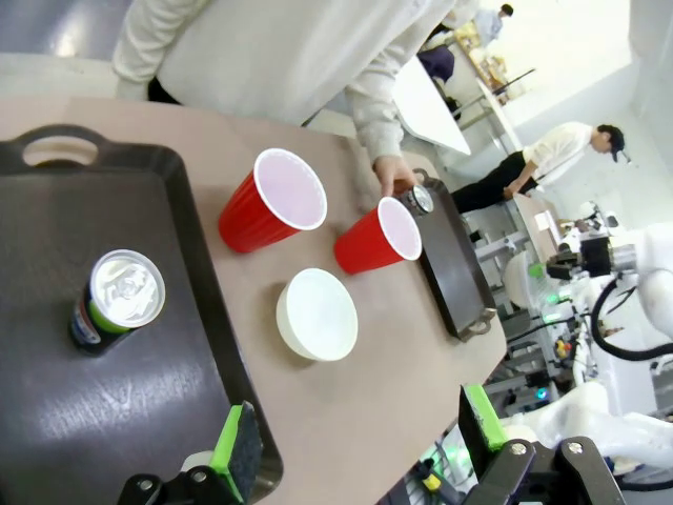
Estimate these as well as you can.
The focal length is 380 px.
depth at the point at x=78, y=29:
47.2 inches
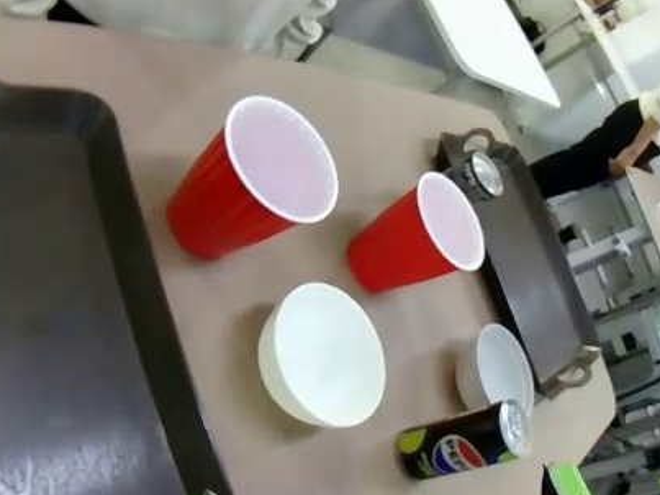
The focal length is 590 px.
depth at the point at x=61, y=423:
12.7 inches
